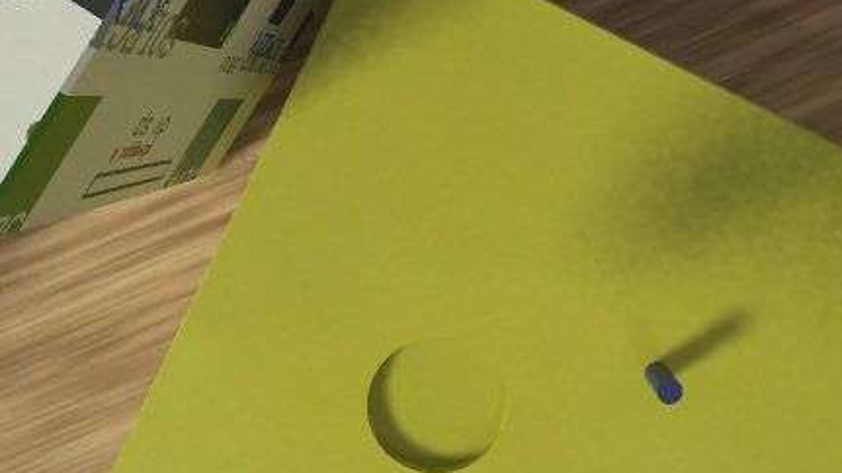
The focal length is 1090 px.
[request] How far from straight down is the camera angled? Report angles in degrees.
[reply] 7
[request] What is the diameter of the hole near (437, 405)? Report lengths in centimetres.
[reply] 3
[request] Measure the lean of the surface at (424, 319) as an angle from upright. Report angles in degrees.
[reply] 90
